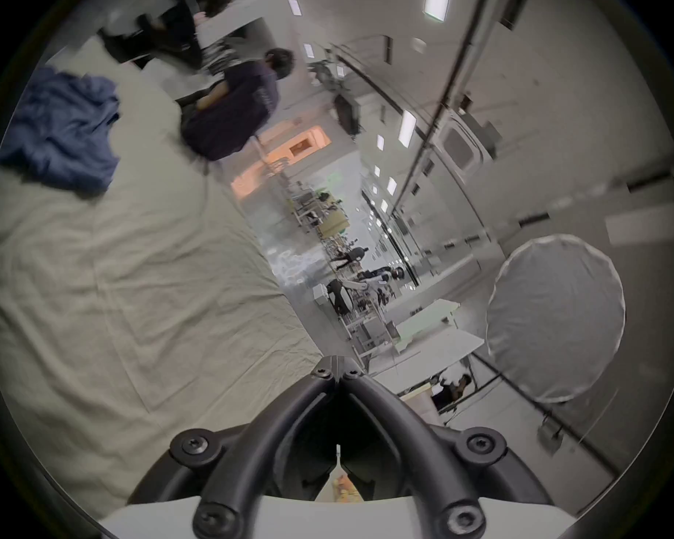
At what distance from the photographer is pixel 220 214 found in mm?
682

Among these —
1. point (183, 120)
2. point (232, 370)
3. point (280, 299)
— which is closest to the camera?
point (232, 370)

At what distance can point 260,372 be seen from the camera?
522mm

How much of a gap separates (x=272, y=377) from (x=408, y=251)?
747.4cm

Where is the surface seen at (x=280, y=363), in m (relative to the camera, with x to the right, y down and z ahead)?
(-0.196, 0.326, 0.658)

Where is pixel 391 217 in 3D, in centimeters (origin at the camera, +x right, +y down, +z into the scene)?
(210.9, -201.4, 765.3)

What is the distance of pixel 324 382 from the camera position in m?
0.08

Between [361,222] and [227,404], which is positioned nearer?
[227,404]

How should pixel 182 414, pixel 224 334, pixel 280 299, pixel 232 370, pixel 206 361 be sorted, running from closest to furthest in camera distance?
pixel 182 414 → pixel 206 361 → pixel 232 370 → pixel 224 334 → pixel 280 299

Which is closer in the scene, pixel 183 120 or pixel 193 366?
pixel 193 366

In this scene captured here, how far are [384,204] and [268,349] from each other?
7853mm

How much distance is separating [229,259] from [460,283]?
21.333 feet

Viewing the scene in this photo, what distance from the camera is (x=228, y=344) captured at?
17.93 inches

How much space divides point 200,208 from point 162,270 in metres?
0.31

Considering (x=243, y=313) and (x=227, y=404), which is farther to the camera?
(x=243, y=313)

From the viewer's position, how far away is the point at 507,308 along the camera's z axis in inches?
35.01

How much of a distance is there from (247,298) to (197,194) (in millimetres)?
391

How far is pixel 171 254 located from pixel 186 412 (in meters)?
0.33

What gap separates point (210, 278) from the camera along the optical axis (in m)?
0.49

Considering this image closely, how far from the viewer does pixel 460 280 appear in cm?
561.9

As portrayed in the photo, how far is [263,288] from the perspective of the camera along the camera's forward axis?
814 mm

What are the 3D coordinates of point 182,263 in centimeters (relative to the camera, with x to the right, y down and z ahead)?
(-36.6, -1.4, 40.7)

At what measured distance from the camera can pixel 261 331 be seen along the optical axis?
0.65 meters
